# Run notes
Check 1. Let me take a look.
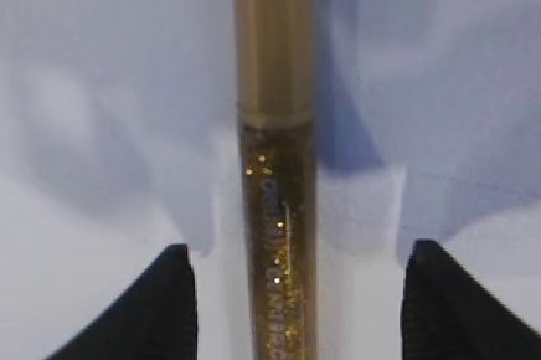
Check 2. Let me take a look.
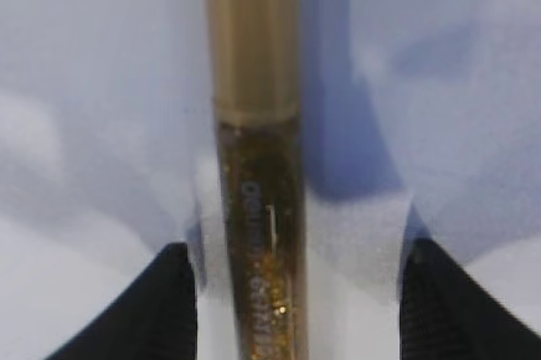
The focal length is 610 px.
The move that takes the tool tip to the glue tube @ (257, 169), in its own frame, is 0.6 centimeters left, 2.8 centimeters up and 1.4 centimeters back.
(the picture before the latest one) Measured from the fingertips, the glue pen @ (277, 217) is 1.1 centimeters away.
